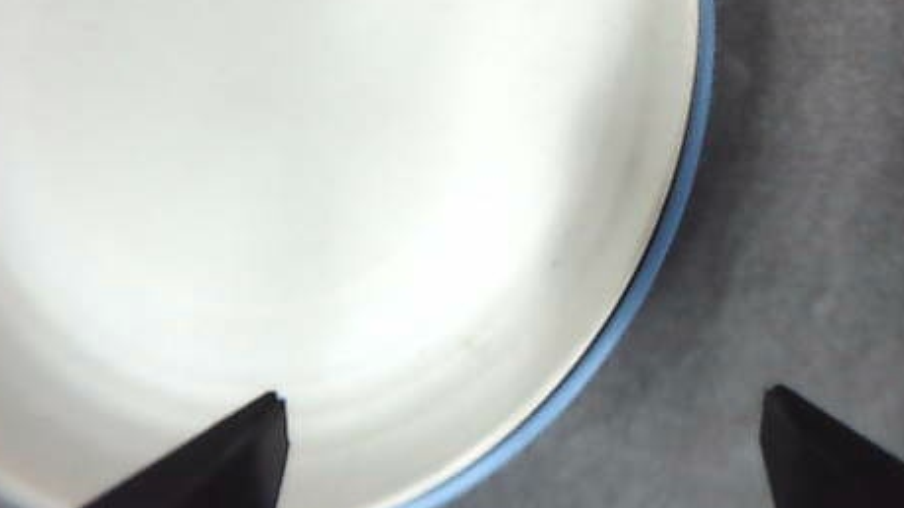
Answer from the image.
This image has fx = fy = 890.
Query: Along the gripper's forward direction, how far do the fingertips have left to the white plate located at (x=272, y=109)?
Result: 9.8cm.
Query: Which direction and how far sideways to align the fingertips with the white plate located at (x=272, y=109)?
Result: Left: 5.9cm.
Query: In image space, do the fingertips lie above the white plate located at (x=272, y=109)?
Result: No.
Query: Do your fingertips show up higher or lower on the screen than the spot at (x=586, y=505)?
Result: Higher.
